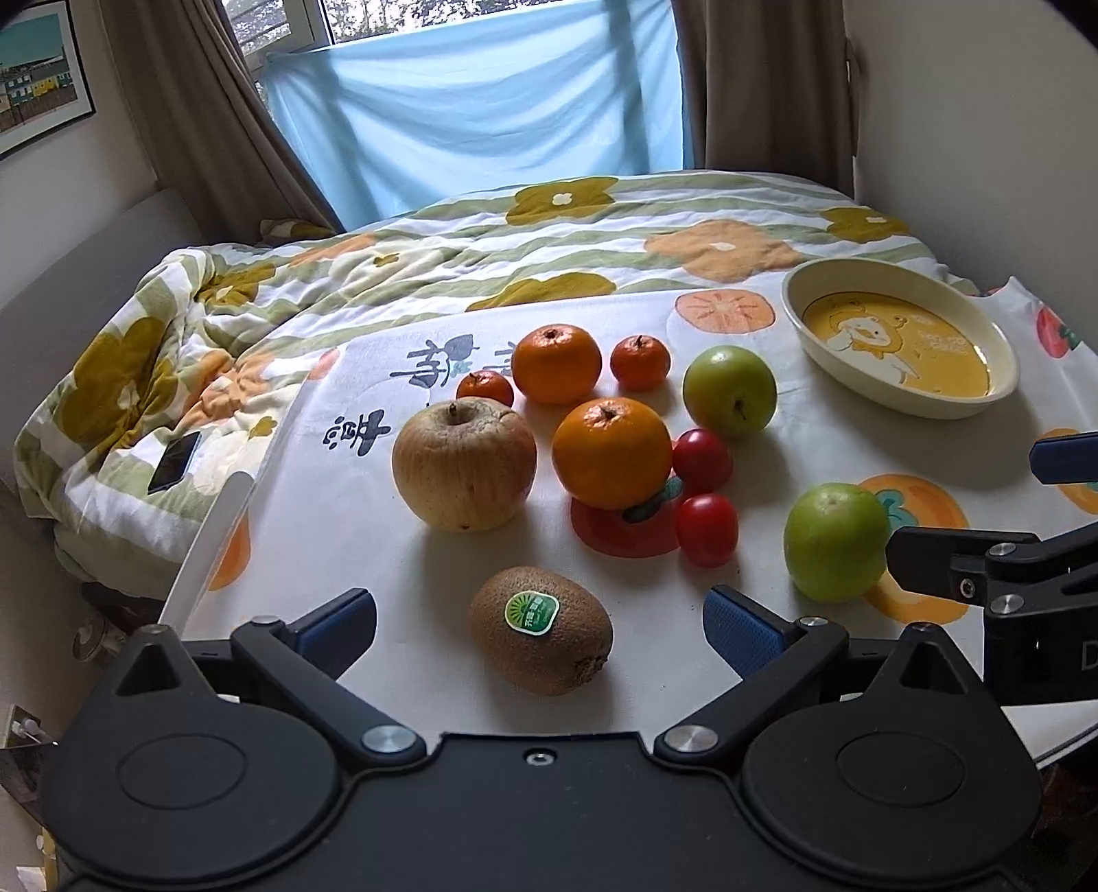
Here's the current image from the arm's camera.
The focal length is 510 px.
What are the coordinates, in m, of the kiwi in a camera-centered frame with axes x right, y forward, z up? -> (0.000, 0.189, -0.058)
